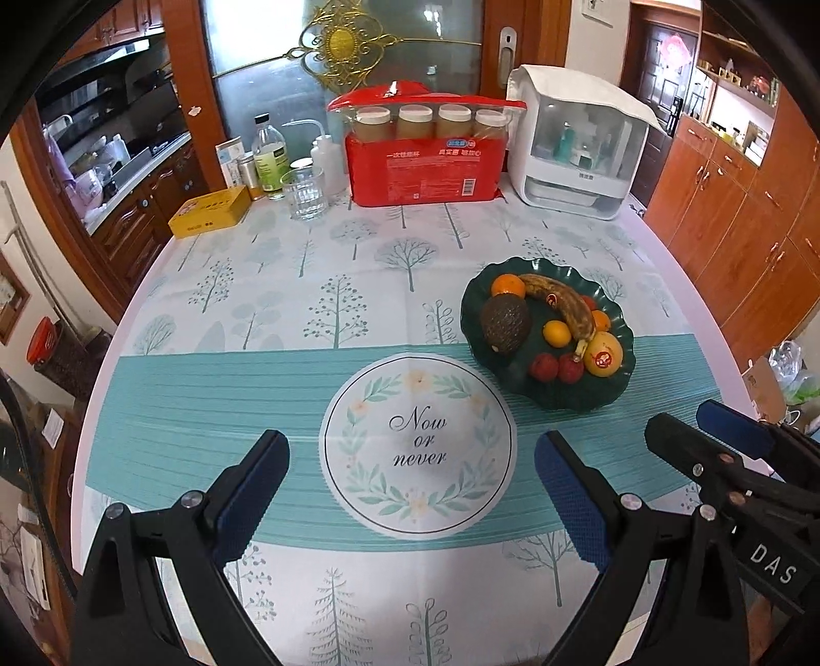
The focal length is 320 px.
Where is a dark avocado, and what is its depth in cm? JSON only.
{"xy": [505, 317], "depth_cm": 33.0}
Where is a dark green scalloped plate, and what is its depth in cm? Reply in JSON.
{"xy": [593, 392], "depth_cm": 31.8}
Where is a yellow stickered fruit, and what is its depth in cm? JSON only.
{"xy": [605, 352], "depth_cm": 30.6}
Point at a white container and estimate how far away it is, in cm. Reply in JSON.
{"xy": [576, 149], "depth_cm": 44.6}
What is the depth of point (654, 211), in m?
1.600
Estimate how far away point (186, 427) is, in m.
0.310
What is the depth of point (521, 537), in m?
0.249
